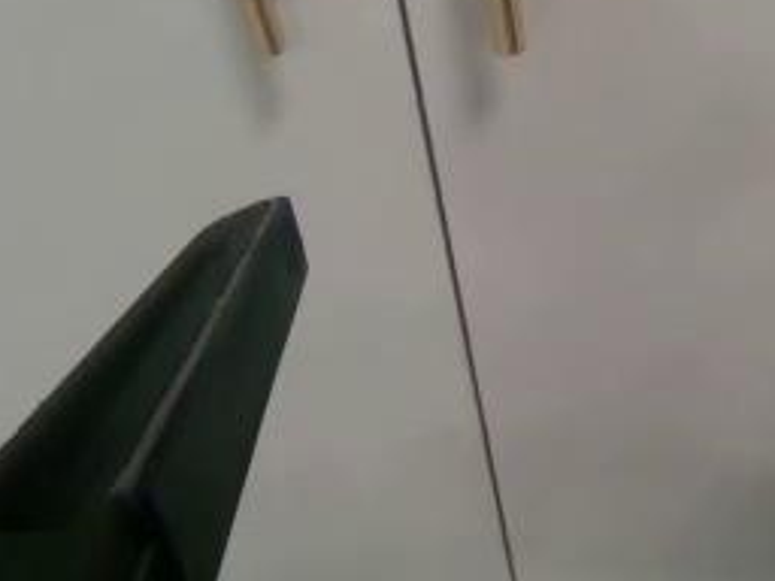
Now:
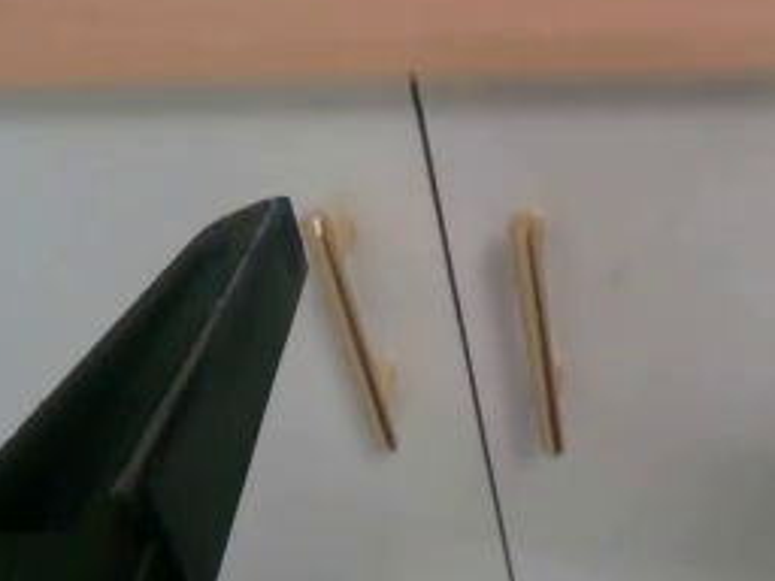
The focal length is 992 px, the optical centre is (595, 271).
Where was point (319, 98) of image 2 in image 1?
out of view
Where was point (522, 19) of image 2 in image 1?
out of view
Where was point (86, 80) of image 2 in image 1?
out of view
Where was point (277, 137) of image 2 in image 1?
out of view
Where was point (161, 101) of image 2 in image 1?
out of view
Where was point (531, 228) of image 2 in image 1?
out of view
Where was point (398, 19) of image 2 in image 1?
out of view
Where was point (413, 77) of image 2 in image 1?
out of view
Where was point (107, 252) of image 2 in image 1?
out of view
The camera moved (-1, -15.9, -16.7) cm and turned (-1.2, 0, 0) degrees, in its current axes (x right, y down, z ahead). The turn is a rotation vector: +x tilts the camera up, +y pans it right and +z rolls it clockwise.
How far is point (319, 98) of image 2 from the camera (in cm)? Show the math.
Match in image 1: out of view, so can't triangulate
Estimated depth ≈ 34.9 cm
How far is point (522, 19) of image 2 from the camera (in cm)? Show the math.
Match in image 1: out of view, so can't triangulate
Estimated depth ≈ 32.7 cm
